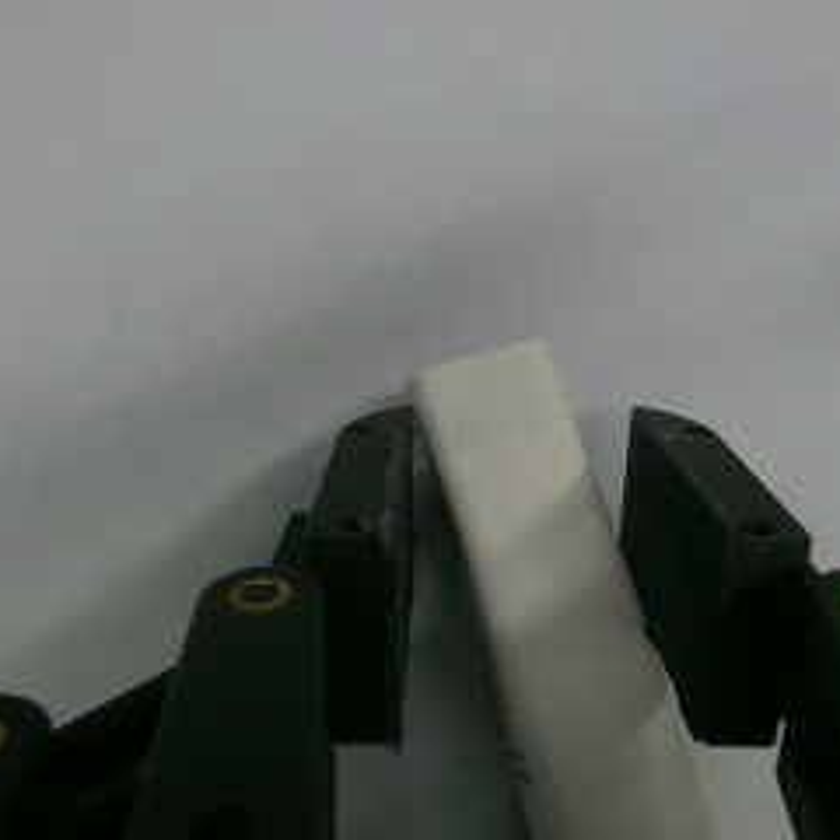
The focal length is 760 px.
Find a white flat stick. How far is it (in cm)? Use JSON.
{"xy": [537, 579], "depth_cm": 8.1}
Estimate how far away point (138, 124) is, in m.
0.129
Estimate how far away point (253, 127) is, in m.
0.131
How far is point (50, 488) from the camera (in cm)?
11.2
